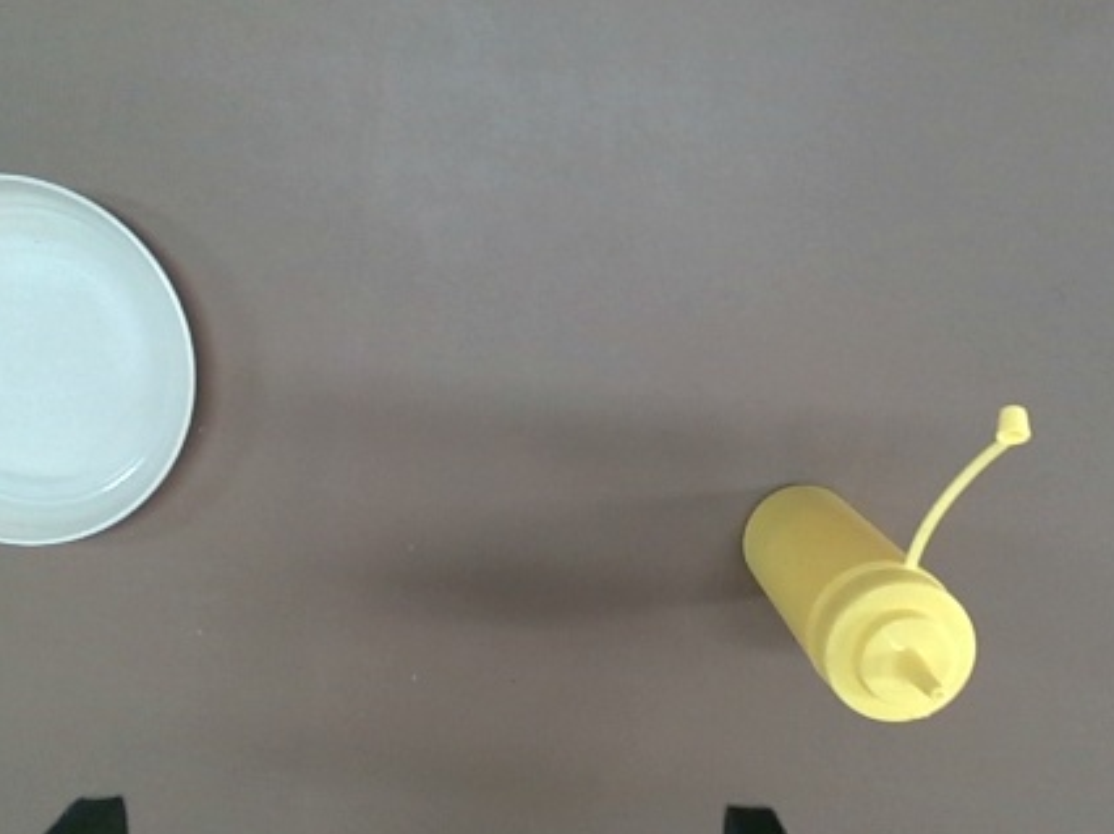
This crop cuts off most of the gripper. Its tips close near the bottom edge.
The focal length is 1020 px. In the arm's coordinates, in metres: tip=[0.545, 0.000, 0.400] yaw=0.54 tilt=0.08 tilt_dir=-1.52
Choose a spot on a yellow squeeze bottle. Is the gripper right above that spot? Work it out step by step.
Yellow squeeze bottle: pixel (879, 628)
Where the gripper would land: (501, 434)
Gap right in the image ≈ 0.128 m
Gap up in the image ≈ -0.025 m
Image right, in the arm's axes = (cos(yaw), sin(yaw)) = (cos(0.54), sin(0.54)) = (0.858, 0.514)
Image up, in the arm's axes = (-sin(yaw), cos(yaw)) = (-0.514, 0.858)
Move = gap right × image right + gap up × image up = 0.128 × (0.858, 0.514) + (-0.025) × (-0.514, 0.858) = (0.123, 0.044) m
Target = tip + move = (0.545, 0.000) + (0.123, 0.044) = (0.668, 0.044) m
Length of the move = √(0.123² + 0.044²) = 0.131 m
Lined up (within 0.02 m)? 0.131 ≥ 0.02, so no
